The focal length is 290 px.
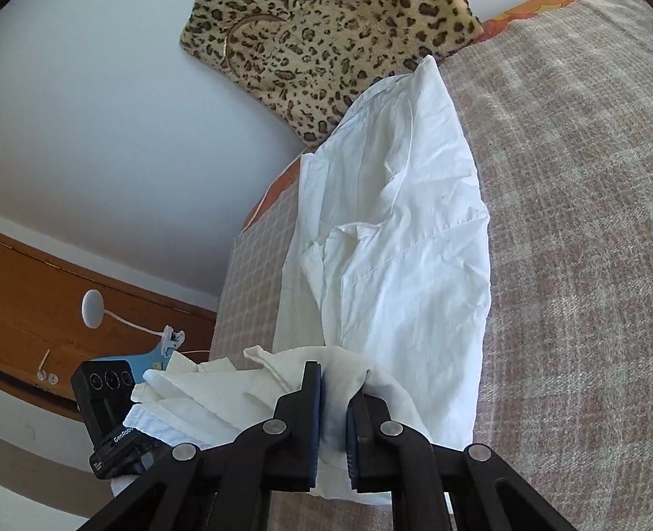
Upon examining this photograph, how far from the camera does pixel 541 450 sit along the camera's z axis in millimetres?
90

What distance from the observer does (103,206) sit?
0.906 meters

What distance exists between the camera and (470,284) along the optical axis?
154 mm

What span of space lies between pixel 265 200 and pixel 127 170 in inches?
20.26

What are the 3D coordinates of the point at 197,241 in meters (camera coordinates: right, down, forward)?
(-0.540, -0.110, 1.134)

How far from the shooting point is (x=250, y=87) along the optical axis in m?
0.426

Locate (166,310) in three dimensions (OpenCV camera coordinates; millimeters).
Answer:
(-1012, 261, 1618)

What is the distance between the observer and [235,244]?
707mm

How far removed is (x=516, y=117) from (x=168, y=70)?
60.5cm

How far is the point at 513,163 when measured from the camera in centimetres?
16.3

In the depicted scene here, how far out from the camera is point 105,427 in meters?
0.183

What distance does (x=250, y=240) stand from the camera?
0.614m

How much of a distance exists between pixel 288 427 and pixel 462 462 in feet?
0.175

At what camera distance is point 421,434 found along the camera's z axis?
0.233 feet

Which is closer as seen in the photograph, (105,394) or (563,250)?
(563,250)

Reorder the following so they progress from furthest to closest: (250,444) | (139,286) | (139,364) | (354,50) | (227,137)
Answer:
(139,286) > (139,364) > (227,137) > (354,50) > (250,444)

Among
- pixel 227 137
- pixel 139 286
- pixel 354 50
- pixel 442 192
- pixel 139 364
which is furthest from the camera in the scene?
pixel 139 286

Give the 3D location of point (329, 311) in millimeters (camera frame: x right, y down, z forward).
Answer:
(3, 35, 219)

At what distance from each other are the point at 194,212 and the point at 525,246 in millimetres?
989

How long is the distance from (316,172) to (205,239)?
870 mm

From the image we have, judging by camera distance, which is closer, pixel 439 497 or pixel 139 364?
pixel 439 497

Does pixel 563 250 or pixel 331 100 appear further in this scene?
pixel 331 100

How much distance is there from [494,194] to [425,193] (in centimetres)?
4.9
